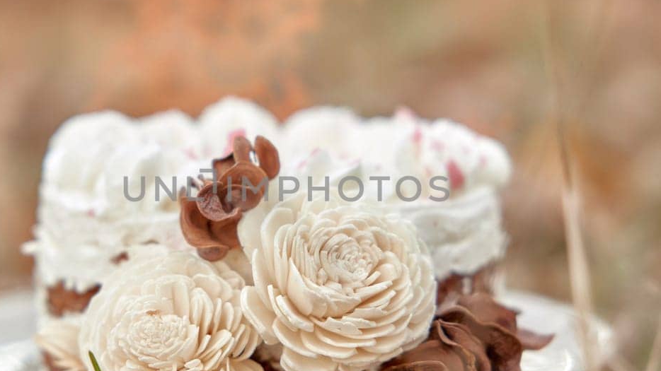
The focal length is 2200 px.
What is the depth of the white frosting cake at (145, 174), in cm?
86.4
